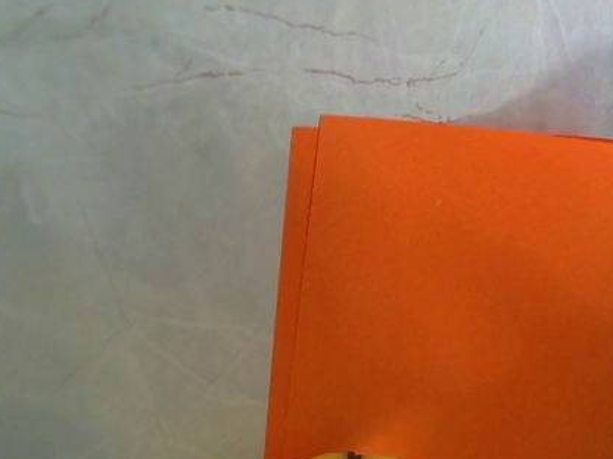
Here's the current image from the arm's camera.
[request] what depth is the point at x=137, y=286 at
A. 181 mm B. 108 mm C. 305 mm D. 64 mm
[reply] D. 64 mm
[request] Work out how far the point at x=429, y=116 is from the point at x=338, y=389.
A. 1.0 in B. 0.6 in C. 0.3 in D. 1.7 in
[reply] D. 1.7 in
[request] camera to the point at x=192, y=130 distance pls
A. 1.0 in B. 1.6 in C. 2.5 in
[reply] C. 2.5 in
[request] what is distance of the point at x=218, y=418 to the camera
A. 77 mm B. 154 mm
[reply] A. 77 mm
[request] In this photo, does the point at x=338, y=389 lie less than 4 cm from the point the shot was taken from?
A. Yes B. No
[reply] B. No
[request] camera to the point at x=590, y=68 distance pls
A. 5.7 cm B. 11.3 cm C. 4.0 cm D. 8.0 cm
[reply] B. 11.3 cm
